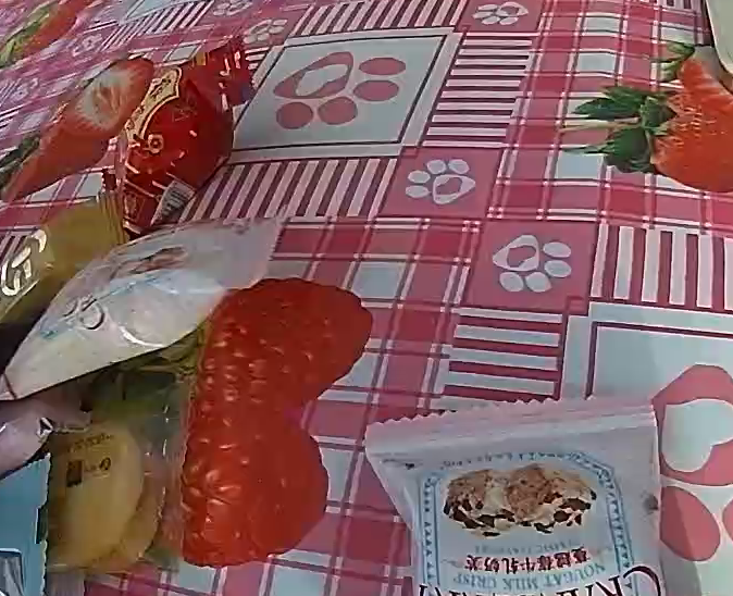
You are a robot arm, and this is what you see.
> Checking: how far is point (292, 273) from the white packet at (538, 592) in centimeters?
10.7
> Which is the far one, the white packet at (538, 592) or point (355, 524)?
point (355, 524)
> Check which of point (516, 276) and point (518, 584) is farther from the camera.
point (516, 276)
